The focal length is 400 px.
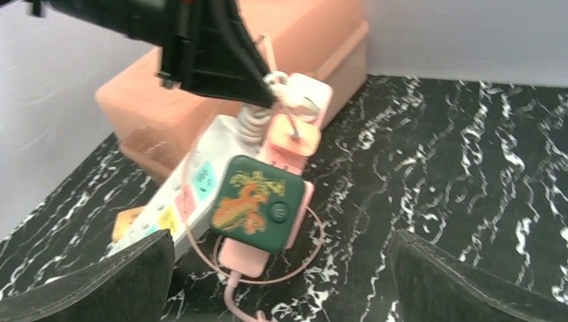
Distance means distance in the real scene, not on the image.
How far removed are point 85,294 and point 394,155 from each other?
1.909 ft

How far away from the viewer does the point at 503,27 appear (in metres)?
0.627

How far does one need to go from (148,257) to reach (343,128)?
603mm

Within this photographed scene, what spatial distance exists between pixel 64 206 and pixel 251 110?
0.557 metres

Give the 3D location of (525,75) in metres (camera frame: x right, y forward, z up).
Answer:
(0.396, 0.659, 0.140)

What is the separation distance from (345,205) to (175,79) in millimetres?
323

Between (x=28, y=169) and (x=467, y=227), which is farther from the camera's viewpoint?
(x=28, y=169)

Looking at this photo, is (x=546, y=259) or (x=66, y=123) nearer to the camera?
(x=546, y=259)

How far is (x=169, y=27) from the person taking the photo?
12.55 inches

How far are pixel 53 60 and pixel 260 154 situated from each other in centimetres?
63.4

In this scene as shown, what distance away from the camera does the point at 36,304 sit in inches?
3.05

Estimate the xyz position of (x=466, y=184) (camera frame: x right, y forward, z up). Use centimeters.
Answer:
(25.2, 54.9, -3.3)

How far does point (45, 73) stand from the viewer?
2.588ft

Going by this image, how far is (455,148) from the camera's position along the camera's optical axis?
1.970 ft

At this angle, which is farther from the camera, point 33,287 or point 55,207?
point 55,207

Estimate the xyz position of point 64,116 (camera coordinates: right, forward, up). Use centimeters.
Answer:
(-45.5, 83.2, 9.1)

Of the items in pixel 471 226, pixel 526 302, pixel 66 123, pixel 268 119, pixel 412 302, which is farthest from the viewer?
pixel 66 123

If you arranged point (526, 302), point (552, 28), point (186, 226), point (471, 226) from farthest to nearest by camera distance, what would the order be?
point (552, 28), point (471, 226), point (186, 226), point (526, 302)

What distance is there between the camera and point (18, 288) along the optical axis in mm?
634

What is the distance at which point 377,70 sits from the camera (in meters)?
0.786

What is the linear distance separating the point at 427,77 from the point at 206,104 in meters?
0.439

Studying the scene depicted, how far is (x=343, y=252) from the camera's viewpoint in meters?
0.524

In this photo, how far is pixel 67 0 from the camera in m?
0.320
